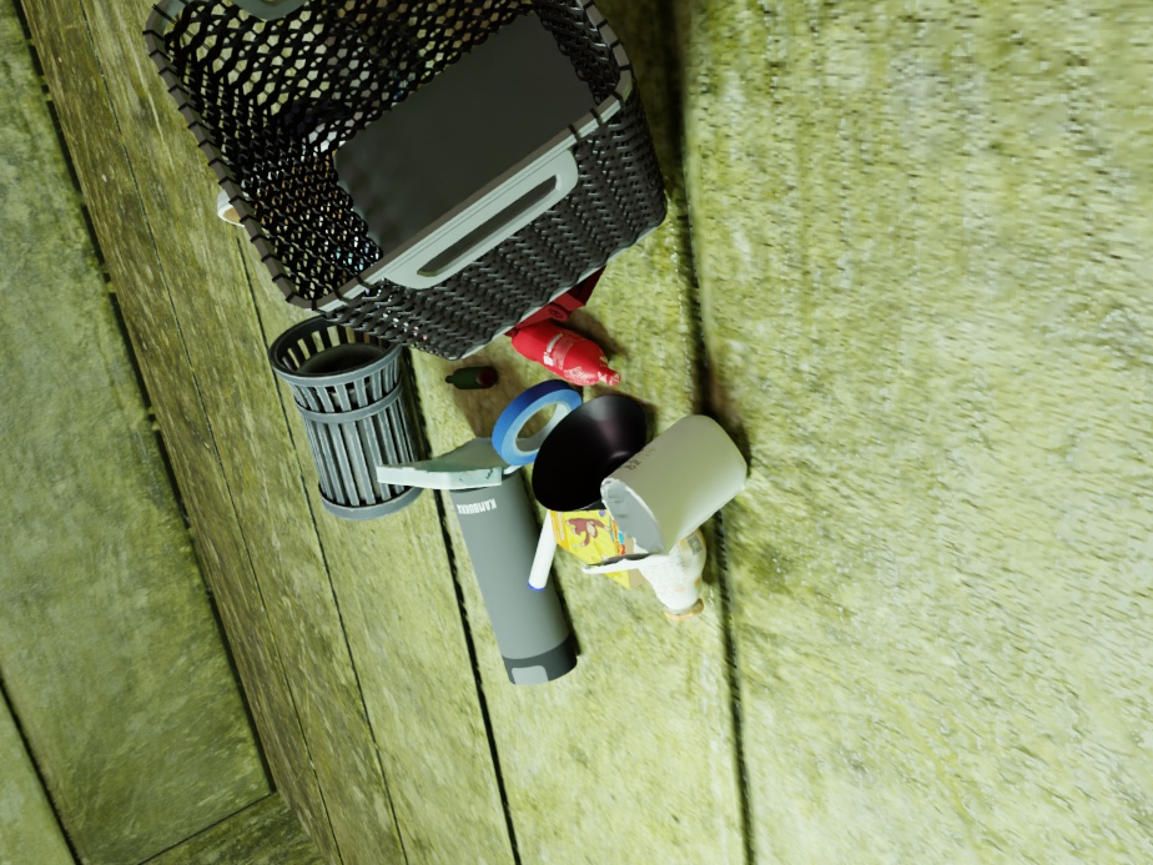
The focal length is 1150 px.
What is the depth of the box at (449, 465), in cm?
122.3
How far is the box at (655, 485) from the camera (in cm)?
90.6
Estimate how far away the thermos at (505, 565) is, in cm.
128.5
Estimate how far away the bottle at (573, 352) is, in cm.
104.9
